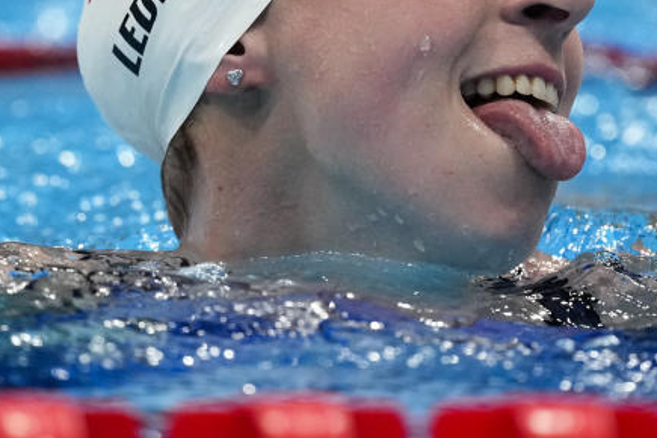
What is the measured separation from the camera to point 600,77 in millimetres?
8884

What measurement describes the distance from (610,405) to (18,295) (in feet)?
3.18

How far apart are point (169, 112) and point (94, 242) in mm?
1424

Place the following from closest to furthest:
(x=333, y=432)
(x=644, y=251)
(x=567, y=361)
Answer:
(x=333, y=432) < (x=567, y=361) < (x=644, y=251)

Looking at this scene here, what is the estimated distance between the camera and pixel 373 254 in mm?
4672

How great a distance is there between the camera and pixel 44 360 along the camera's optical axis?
14.4 ft

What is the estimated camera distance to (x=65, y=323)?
4.50m

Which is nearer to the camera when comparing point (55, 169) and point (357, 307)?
point (357, 307)

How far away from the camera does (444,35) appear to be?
4481 mm

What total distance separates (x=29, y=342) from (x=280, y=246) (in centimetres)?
46

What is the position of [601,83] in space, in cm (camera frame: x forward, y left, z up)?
(879, -62, 31)

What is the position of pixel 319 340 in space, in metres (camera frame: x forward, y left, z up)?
(4.48, 0.01, -0.14)

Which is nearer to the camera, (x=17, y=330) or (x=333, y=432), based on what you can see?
(x=333, y=432)

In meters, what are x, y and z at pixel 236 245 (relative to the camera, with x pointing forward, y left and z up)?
(4.83, 0.11, -0.03)

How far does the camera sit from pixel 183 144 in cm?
501

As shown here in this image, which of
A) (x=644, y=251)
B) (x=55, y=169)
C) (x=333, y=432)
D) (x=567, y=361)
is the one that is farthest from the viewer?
(x=55, y=169)

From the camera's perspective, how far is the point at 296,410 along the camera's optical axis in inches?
147

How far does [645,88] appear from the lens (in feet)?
28.8

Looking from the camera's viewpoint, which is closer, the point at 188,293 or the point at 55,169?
the point at 188,293

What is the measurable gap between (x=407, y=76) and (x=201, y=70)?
382 mm

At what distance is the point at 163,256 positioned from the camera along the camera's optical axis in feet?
16.4

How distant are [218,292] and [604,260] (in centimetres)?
70

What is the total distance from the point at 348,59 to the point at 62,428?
36.1 inches
